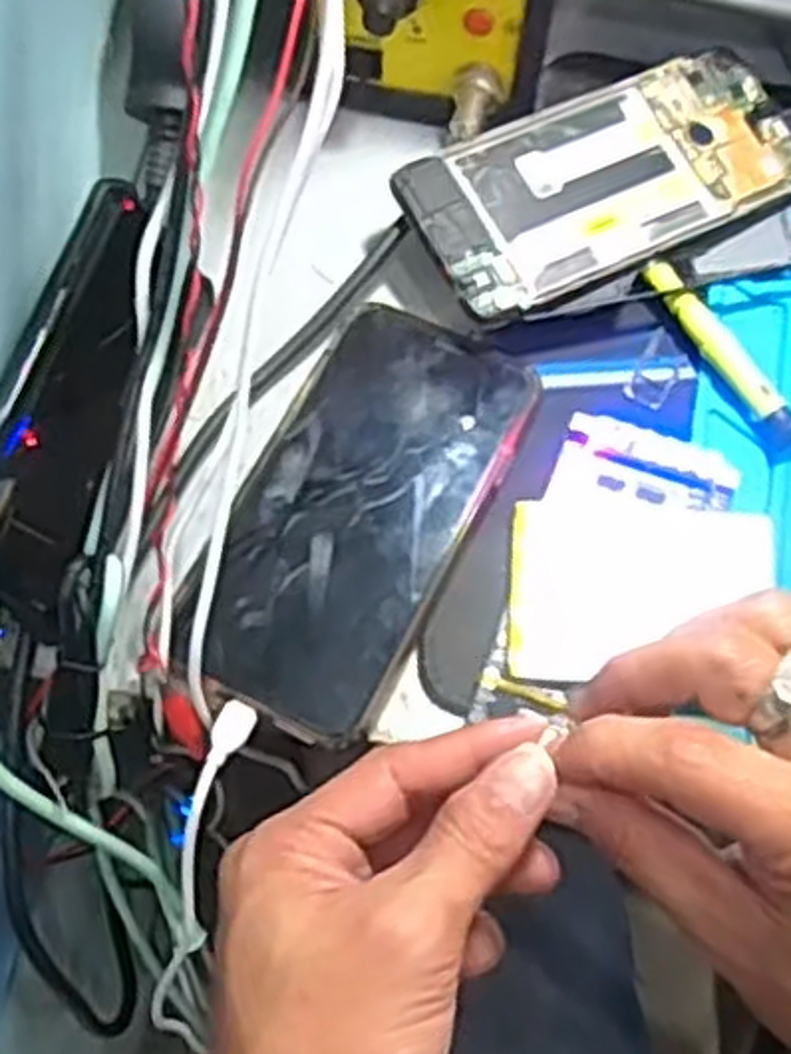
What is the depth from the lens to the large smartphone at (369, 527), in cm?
43.4
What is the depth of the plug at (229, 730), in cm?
40.1
